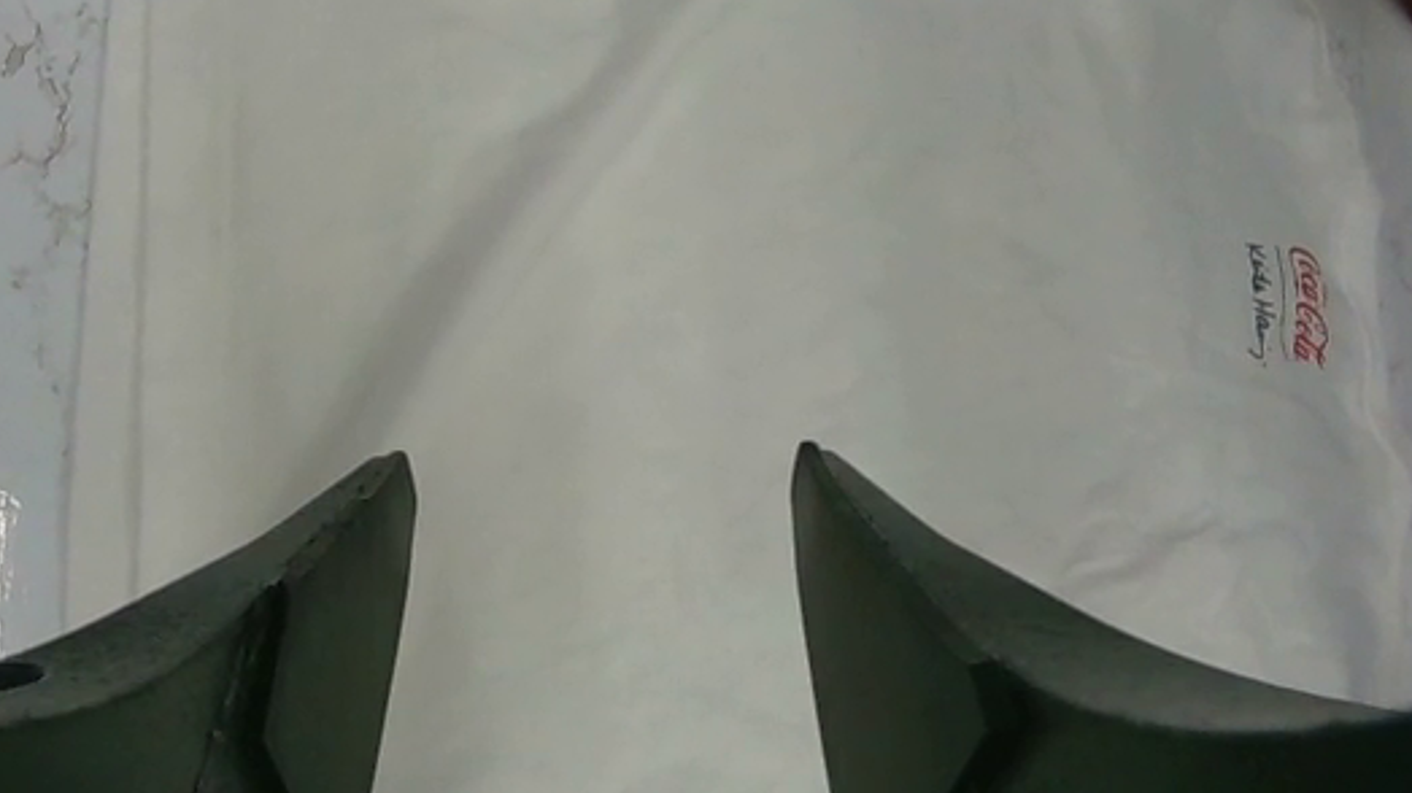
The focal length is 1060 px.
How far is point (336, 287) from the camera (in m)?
0.353
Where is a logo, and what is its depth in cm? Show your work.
Pixel: (1286, 281)
Opposite edges: (1289, 249), (1289, 360)
Size in pixels = 360 - 249 = 111 px
Real size ~ 6.0 cm
Depth = focal length * real size / size in pixels = 1060 * 6.0 / 111 = 57.3 cm
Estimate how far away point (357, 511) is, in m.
0.118
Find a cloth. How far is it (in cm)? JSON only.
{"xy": [633, 101], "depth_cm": 41.0}
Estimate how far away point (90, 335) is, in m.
0.321
